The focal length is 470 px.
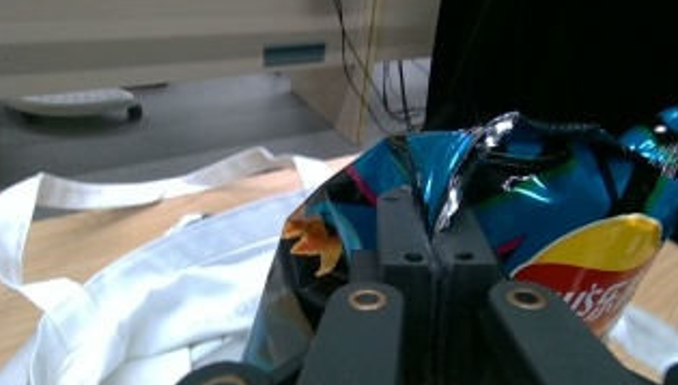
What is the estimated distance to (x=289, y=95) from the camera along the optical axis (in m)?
2.113

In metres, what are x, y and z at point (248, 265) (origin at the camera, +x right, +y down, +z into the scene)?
(-0.063, 0.052, 0.336)

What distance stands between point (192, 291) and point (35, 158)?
1.527 m

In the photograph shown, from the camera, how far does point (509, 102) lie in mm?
1523

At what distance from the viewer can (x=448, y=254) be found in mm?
83

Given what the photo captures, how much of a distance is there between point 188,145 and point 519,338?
1.734 meters

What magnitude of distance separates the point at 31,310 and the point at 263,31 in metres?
1.211

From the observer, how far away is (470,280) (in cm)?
8.0

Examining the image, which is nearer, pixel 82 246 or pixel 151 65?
pixel 82 246

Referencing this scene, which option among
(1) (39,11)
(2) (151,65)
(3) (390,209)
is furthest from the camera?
(2) (151,65)

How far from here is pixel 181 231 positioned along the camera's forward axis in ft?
1.028

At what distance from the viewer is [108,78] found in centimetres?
131.0

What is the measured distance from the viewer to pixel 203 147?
1692mm

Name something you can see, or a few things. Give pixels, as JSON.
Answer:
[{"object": "blue crisp bag", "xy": [545, 207]}]

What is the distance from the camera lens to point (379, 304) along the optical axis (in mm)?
70

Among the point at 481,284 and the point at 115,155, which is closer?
the point at 481,284

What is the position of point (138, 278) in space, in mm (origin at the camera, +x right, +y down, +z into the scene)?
(-123, 53, 296)

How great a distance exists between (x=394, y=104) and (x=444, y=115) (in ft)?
1.310
